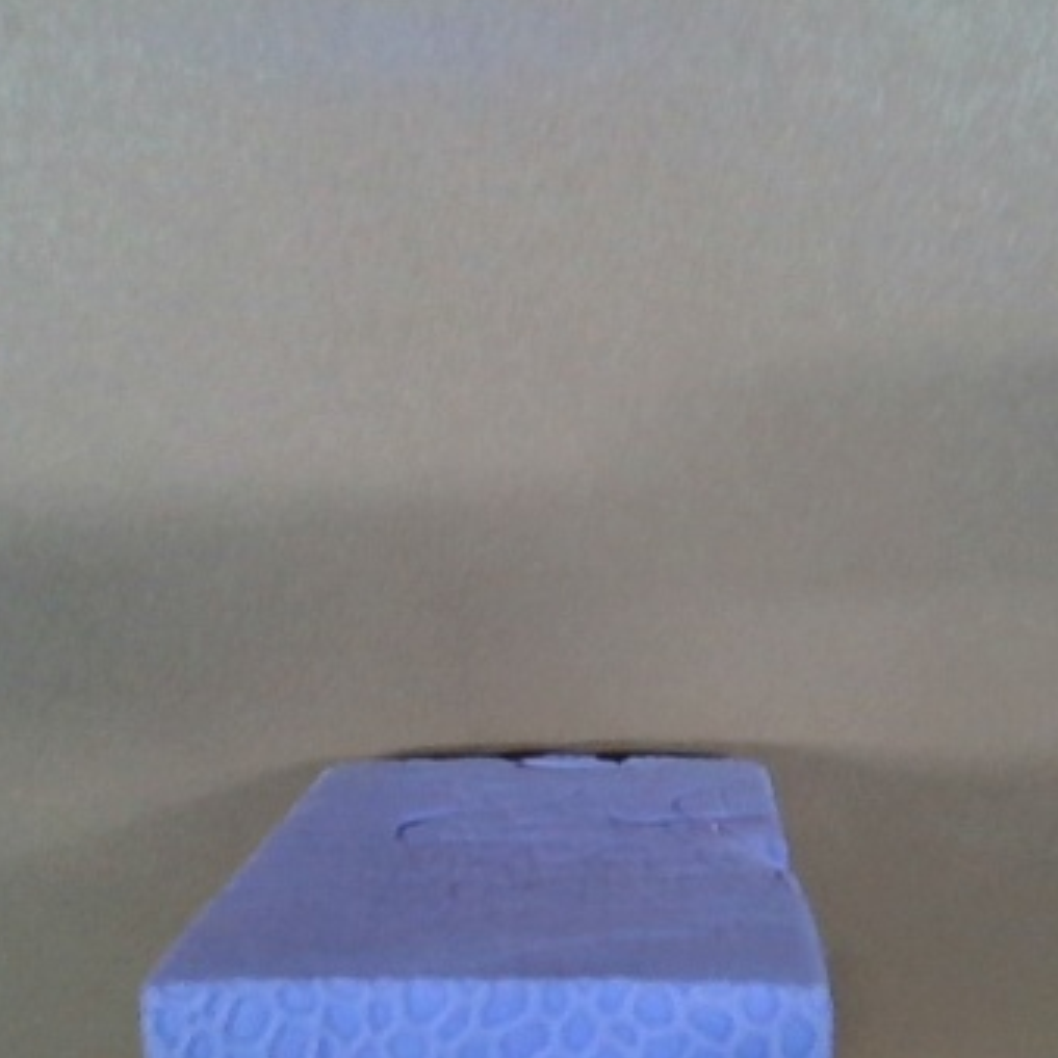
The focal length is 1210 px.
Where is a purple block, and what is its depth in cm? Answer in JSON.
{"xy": [500, 975], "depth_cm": 10.0}
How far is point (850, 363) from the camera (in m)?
0.16
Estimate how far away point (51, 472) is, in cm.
16.0
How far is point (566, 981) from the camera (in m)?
0.10
